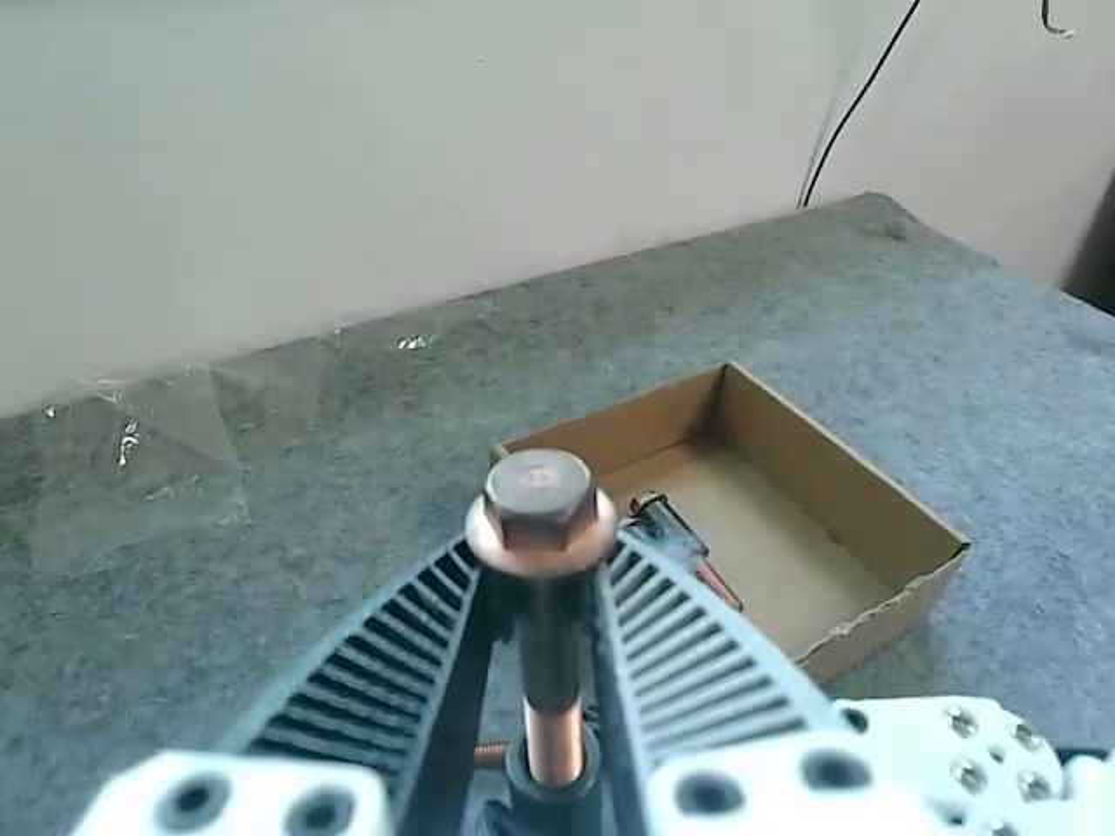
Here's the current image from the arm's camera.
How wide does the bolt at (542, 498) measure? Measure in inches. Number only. 0.6
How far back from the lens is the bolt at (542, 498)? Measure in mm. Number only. 109
